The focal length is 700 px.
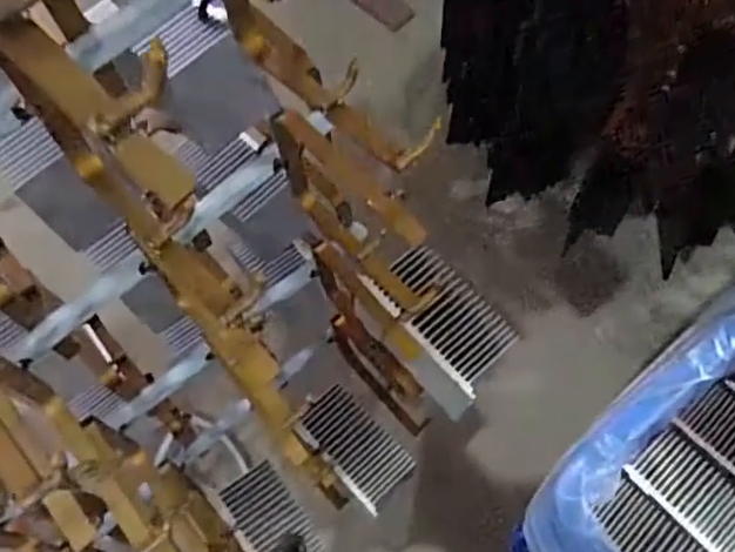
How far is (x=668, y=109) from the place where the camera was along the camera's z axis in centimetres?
66.6

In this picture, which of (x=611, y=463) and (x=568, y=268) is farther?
(x=568, y=268)

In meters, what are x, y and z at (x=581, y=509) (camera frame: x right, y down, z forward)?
(0.128, 0.139, 0.421)

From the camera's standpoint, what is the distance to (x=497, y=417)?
709 mm

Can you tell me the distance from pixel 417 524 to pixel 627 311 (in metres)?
0.320

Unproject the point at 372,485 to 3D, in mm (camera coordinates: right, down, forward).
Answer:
(4, 165, 554)

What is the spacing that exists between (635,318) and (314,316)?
1.185 feet

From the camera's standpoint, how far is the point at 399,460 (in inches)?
22.18

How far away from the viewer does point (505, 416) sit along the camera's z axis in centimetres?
71.0

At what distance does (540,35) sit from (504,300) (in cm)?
27.6

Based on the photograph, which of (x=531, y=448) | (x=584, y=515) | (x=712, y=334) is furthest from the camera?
(x=531, y=448)

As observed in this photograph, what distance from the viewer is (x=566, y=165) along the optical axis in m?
0.695

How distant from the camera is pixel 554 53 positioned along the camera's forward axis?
67.1cm

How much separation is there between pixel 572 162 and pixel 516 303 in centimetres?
16.8

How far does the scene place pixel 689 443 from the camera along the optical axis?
0.561 metres

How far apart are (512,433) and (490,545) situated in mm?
108

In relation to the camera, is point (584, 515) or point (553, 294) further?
point (553, 294)

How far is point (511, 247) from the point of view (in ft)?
2.689

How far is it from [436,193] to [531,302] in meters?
0.175

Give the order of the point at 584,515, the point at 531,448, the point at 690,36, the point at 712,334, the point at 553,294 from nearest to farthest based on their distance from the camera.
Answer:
the point at 584,515 < the point at 712,334 < the point at 690,36 < the point at 531,448 < the point at 553,294

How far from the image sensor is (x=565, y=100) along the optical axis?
68.0 centimetres

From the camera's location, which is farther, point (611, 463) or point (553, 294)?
point (553, 294)

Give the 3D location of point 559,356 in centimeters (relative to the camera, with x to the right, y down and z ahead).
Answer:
(20.3, 8.5, 74.5)
